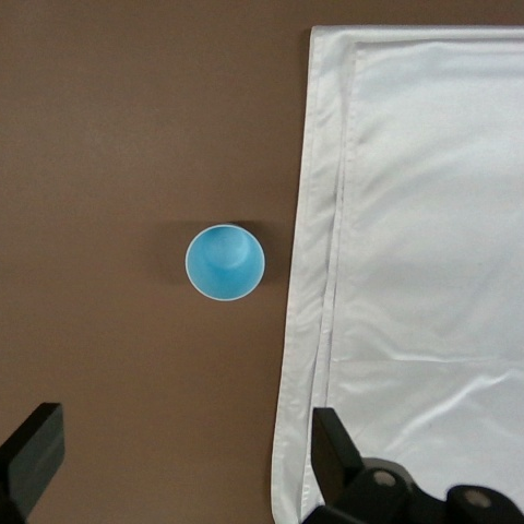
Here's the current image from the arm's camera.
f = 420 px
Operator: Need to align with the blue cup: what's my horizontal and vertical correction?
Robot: 2.2 centimetres right; 4.2 centimetres up
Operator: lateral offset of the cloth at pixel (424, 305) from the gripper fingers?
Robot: 25.5 centimetres right
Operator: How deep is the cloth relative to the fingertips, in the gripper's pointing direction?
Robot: Approximately 33.1 centimetres
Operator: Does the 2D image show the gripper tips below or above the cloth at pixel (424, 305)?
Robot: Below
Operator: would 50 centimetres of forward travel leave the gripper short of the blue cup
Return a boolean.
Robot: False
